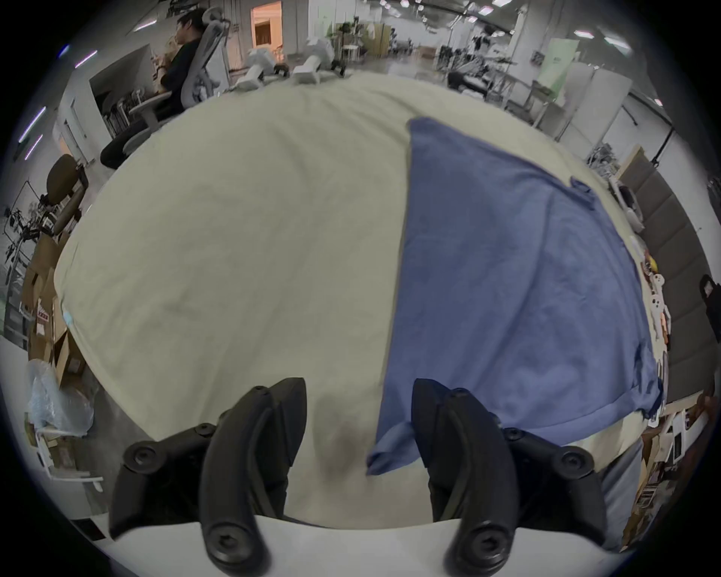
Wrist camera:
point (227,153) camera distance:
235 mm
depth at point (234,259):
158 mm
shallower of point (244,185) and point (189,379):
Point (189,379)
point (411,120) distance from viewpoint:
302 mm
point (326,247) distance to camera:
168 mm
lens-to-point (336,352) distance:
135 mm
